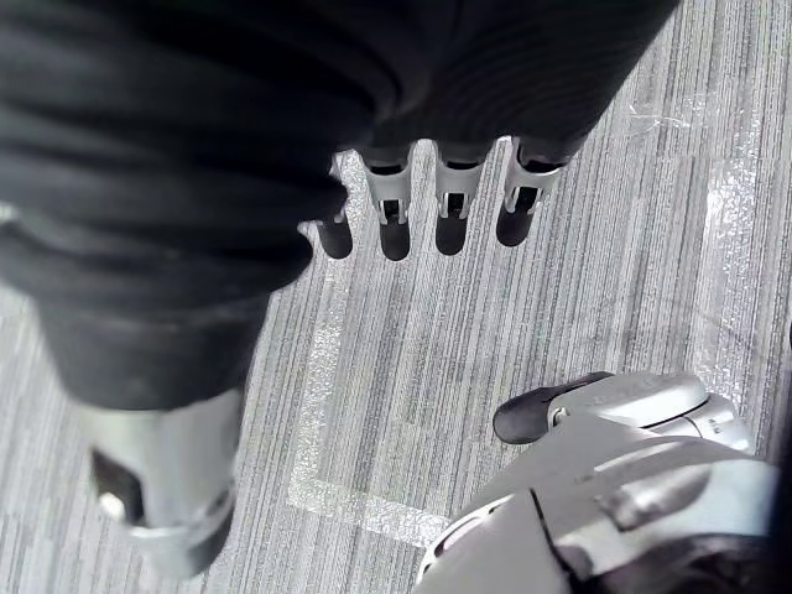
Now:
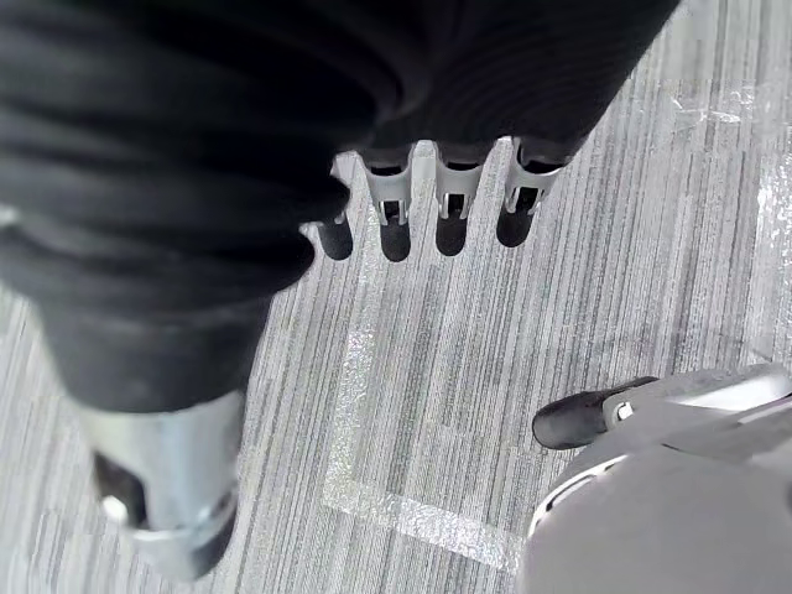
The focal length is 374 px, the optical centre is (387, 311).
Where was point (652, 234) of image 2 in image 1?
[606, 235]
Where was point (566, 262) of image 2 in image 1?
[525, 263]
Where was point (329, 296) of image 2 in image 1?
[296, 294]
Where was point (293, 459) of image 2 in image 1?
[259, 459]
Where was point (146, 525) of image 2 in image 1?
on the gripper
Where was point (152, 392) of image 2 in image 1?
on the gripper
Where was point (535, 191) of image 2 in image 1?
on the gripper
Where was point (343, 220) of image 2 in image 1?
on the gripper
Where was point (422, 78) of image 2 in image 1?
on the gripper
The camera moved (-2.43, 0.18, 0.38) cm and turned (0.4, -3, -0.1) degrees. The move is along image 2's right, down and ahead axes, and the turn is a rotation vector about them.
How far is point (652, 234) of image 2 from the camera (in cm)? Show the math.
Same point in image 1: (606, 235)
Lens distortion: small
Corrected for the turn = (606, 235) rotated by (-0.4, 3, 0.1) degrees = (633, 236)
Shift in x = 633 − 652 = -19 px
Pixels from centre = 633 − 387 = 246 px
Depth = (focal length × move right − pixels from centre × move ahead) / shift = (374 × (-2.43) − 246 × 0.38) / (-19) = (-908.82 − 93.48) / (-19) = -1002.3 / (-19) = 52.8 cm
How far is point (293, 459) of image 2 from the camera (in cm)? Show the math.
Same point in image 1: (259, 459)
Lens distortion: small
Corrected for the turn = (259, 459) rotated by (-0.4, 3, 0.1) degrees = (280, 459)
Shift in x = 280 − 293 = -13 px
Pixels from centre = 280 − 387 = -107 px
Depth = (focal length × move right − pixels from centre × move ahead) / shift = (374 × (-2.43) − (-107) × 0.38) / (-13) = (-908.82 − (-40.66)) / (-13) = -868.16 / (-13) = 66.8 cm
